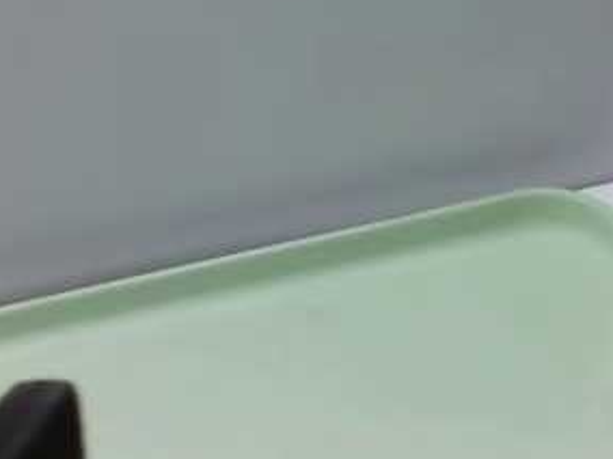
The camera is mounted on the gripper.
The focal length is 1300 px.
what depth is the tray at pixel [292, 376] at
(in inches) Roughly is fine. 15
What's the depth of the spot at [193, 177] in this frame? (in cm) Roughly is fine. 43
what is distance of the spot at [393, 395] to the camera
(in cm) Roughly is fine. 37
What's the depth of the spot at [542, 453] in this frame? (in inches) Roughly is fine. 13
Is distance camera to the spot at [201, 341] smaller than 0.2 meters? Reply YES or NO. NO.
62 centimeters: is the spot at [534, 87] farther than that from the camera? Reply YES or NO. NO.
